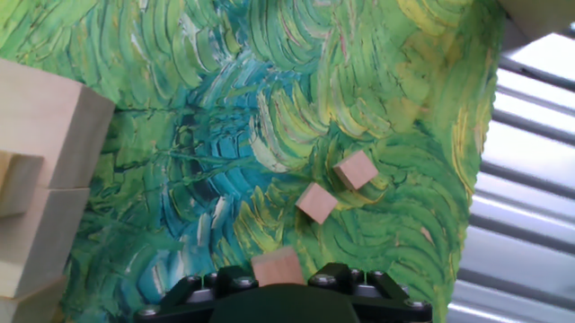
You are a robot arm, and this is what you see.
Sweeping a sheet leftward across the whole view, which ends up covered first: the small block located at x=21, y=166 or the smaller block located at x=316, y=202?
the smaller block
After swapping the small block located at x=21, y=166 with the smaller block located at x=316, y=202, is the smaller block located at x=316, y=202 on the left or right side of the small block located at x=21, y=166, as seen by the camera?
left
